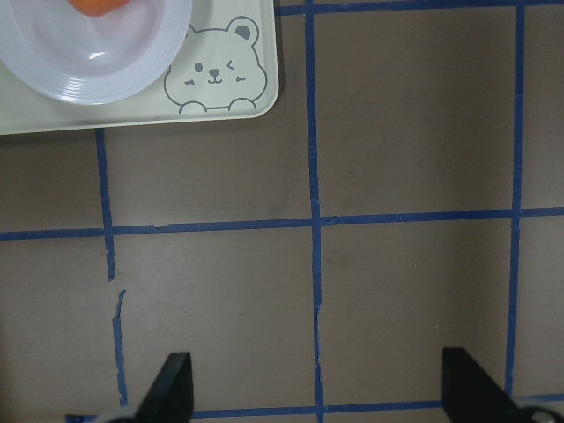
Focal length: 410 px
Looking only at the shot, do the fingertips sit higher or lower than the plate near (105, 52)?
In the shot, the fingertips appear lower than the plate near (105, 52).
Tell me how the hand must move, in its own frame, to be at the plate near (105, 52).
Move 21.1 centimetres to the left, 20.1 centimetres up and 31.7 centimetres forward.
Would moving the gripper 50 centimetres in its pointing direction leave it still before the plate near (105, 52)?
no
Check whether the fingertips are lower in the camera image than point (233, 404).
No.
